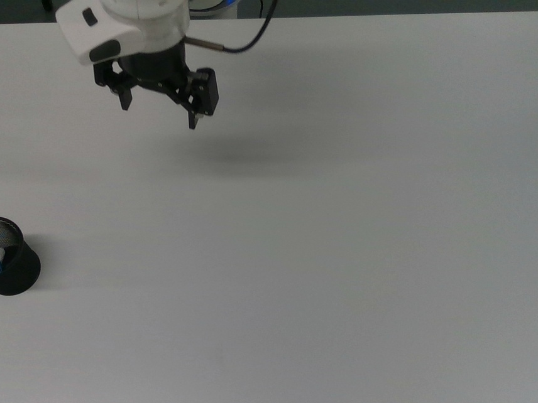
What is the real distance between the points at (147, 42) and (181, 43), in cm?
5.6
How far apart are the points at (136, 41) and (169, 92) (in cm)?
11.7
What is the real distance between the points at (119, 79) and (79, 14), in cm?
14.4
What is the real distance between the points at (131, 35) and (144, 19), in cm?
2.3
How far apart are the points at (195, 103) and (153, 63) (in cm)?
10.3
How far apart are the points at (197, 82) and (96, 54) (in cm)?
13.1
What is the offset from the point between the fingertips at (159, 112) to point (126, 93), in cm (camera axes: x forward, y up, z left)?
-1.8, 2.0, 4.0
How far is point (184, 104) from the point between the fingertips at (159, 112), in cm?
6.6
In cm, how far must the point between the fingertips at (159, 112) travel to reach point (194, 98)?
6.6
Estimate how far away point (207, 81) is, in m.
0.64
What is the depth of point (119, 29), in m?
0.53
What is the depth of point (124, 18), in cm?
52.7
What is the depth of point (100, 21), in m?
0.53
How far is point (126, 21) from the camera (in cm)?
53.0
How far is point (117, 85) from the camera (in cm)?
68.8
